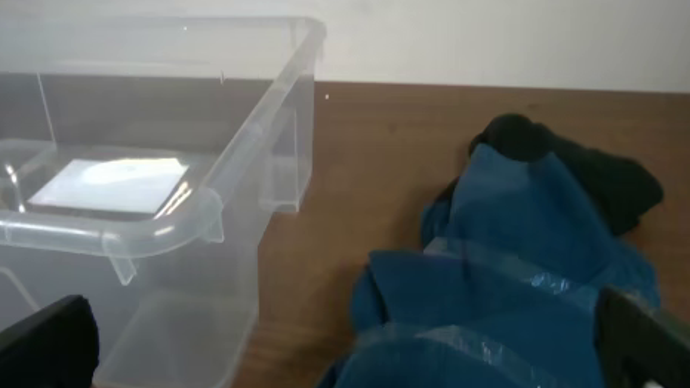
To aim the arm at the blue garment @ column 492, row 353, jog it 69 millimeters to the right and 89 millimeters down.
The camera is separated from the blue garment @ column 492, row 353 by 197 millimeters.
